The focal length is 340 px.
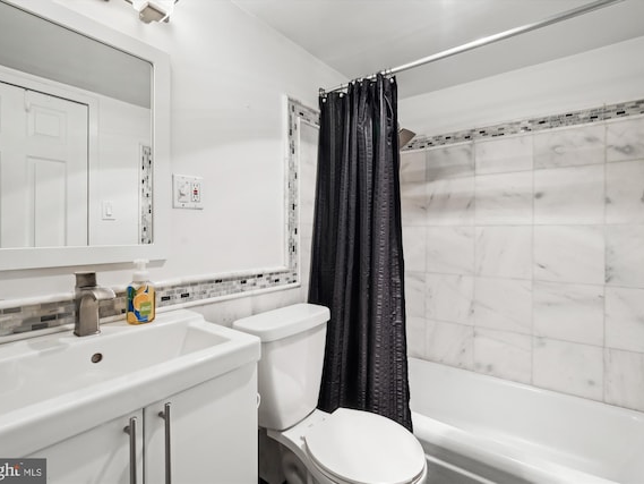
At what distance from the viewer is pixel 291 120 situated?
1740 mm

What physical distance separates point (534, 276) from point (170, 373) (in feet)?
6.42

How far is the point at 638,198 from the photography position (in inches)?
65.2

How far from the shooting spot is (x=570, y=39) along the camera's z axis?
5.42 ft

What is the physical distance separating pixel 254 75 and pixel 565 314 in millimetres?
2049

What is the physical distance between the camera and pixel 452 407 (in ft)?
6.82

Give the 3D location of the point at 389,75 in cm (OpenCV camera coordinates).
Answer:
(32, -78, 158)

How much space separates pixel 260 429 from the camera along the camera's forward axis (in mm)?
1525

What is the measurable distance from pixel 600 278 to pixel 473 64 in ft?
4.44

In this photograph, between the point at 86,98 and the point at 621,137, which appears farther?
the point at 621,137

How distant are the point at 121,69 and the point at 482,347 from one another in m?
2.29

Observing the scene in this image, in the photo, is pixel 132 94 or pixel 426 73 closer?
pixel 132 94

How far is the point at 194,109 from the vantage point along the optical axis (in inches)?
52.8

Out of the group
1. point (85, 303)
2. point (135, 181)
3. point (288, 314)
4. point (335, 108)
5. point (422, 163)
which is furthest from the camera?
point (422, 163)

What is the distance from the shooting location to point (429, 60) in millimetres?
1463

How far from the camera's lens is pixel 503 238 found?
6.65 ft

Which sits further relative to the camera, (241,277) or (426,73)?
(426,73)

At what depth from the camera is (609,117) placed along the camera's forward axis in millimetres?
1724

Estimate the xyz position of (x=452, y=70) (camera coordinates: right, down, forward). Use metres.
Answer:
(0.77, -1.01, 1.98)

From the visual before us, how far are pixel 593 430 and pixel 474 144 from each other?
1680 millimetres

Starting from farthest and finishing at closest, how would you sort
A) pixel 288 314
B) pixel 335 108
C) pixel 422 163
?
pixel 422 163, pixel 335 108, pixel 288 314

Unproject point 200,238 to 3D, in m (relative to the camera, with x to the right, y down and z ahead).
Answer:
(-0.48, -0.01, 1.37)

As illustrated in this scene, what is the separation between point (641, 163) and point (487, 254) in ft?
2.79
